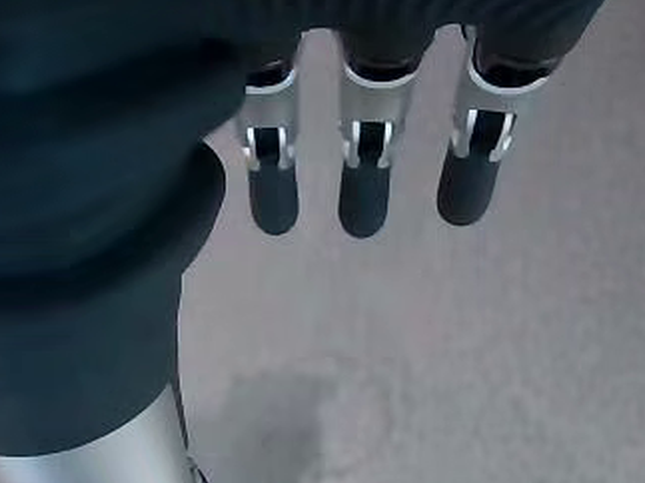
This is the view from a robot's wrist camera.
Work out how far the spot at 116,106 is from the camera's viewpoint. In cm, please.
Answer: 7.0 centimetres
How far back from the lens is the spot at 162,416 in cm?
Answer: 12.4 centimetres
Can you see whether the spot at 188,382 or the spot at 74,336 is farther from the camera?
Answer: the spot at 188,382
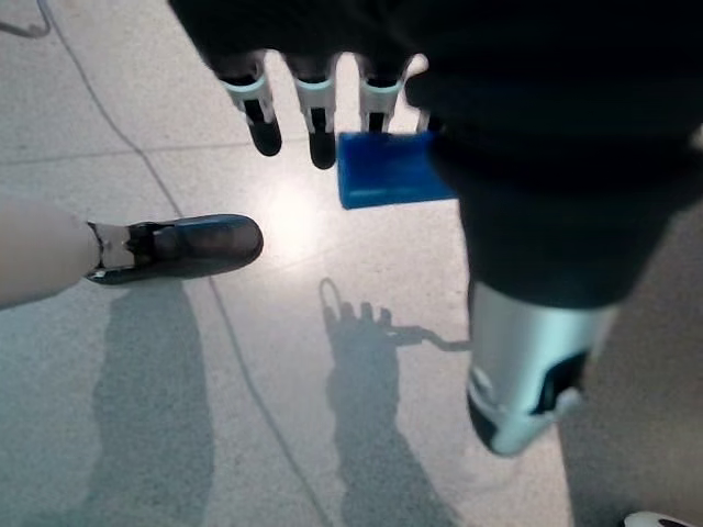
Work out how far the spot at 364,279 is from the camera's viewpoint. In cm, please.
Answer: 44.8 centimetres
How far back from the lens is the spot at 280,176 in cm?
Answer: 47.2 centimetres
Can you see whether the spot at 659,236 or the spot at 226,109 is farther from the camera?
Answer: the spot at 226,109
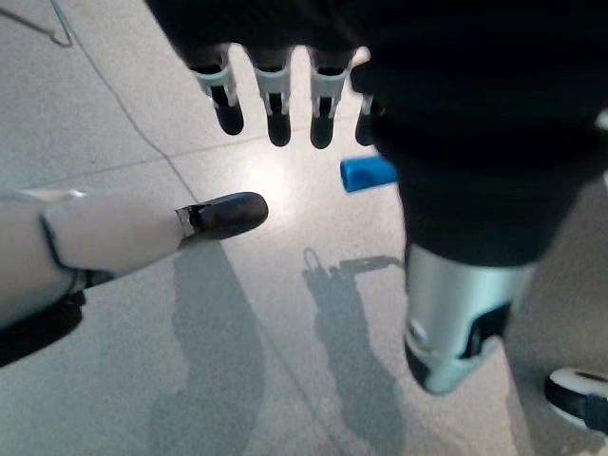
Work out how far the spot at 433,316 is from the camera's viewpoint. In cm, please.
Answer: 10.7 centimetres
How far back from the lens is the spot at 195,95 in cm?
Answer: 56.3 centimetres
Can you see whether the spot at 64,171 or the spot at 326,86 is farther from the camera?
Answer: the spot at 64,171
